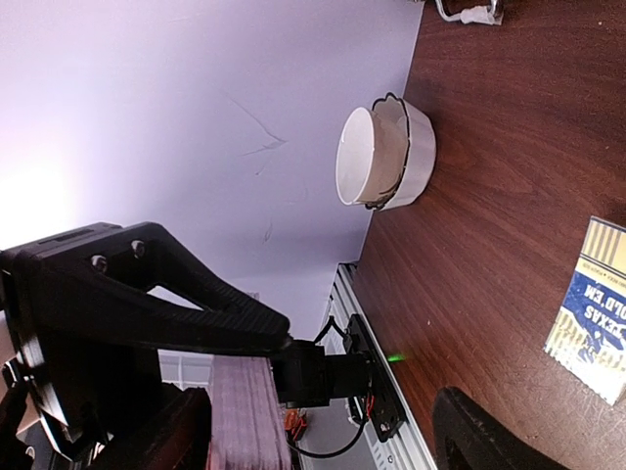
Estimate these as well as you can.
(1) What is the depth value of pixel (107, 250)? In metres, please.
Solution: 0.097 m
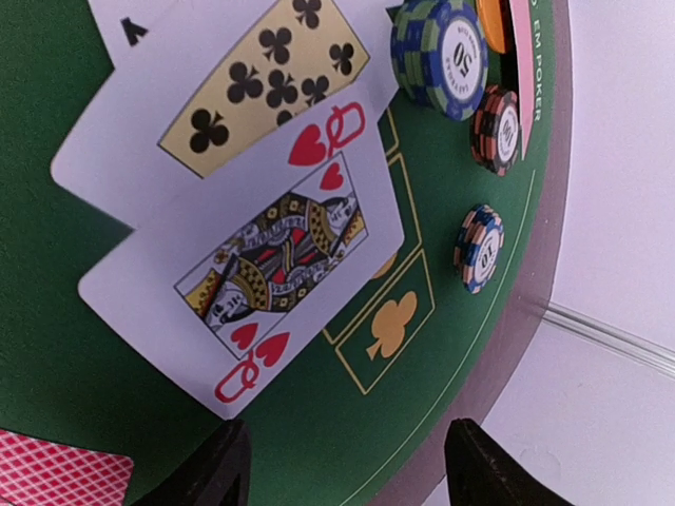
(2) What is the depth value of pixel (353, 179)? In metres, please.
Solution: 0.103 m
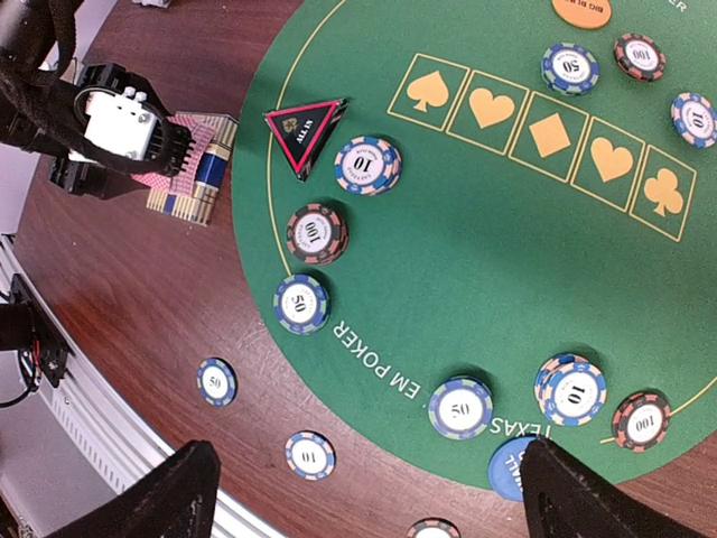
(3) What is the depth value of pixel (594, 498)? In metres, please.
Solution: 0.060 m
